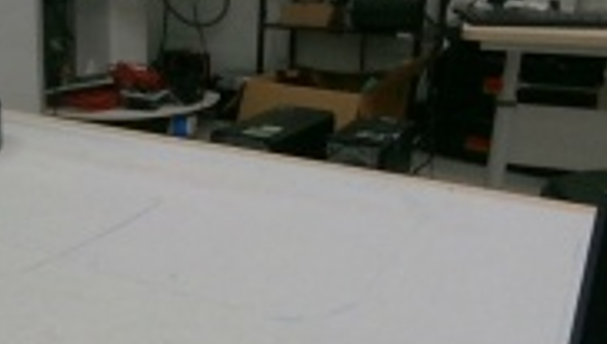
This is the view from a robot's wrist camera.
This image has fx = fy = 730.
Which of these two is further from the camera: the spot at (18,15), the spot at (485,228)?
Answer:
spot at (18,15)
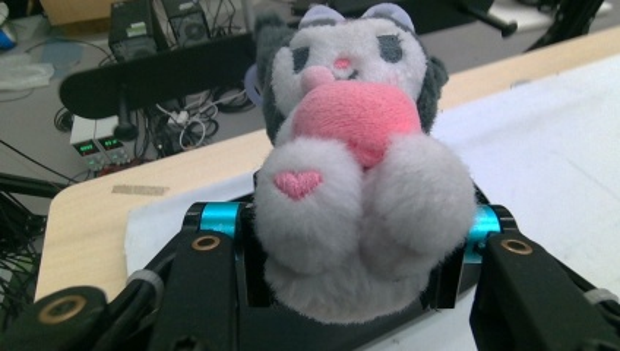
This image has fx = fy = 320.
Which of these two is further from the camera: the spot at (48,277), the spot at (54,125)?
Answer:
spot at (54,125)
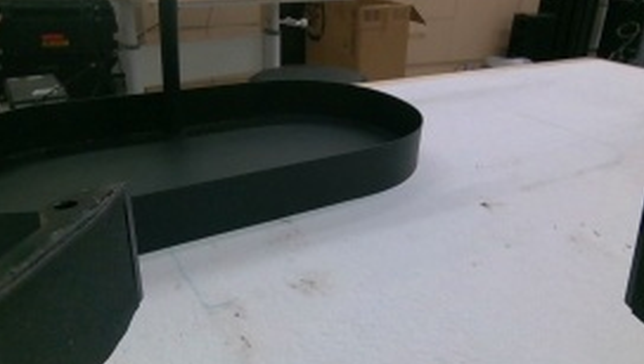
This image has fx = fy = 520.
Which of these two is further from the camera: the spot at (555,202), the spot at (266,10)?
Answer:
spot at (266,10)
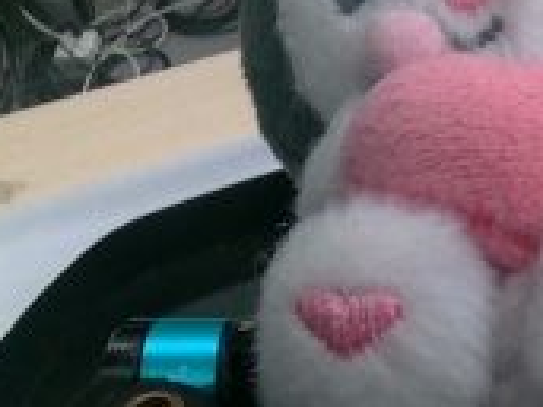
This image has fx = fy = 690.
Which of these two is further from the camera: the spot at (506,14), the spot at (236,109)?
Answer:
spot at (236,109)
